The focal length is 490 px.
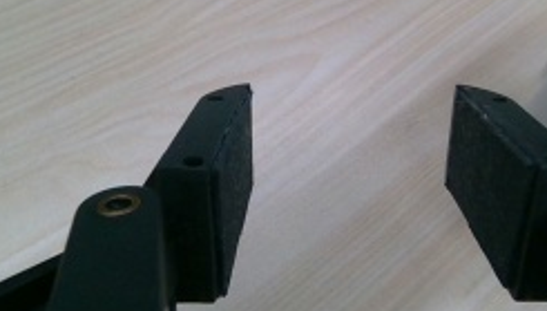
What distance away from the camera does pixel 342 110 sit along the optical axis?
8.86 inches

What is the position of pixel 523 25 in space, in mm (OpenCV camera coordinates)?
(141, -73, 256)

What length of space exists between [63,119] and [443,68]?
181 mm

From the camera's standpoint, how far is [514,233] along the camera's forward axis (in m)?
0.08

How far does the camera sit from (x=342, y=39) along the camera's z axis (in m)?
0.25

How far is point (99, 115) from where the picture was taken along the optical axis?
0.726ft

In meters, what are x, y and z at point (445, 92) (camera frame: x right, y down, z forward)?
(0.085, -0.031, 0.232)

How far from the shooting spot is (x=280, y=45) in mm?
244

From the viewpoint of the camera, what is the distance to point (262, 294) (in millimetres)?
184

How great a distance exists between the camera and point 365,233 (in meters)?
0.20

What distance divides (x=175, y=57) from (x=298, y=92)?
0.06 metres

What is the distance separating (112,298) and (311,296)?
13.2 centimetres

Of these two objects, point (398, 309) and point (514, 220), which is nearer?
point (514, 220)

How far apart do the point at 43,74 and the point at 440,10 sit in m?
0.21

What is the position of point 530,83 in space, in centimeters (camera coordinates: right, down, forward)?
(13.2, -3.7, 23.6)

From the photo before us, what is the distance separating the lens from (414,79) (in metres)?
0.24

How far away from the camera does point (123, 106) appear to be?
0.735 feet

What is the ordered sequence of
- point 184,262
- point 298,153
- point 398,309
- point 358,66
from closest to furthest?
point 184,262
point 398,309
point 298,153
point 358,66

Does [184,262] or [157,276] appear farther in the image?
[184,262]

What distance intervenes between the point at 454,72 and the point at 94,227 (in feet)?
0.69

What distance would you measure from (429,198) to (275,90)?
0.09 meters

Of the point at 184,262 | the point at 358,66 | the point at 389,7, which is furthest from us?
the point at 389,7

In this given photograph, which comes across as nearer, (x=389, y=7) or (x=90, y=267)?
(x=90, y=267)
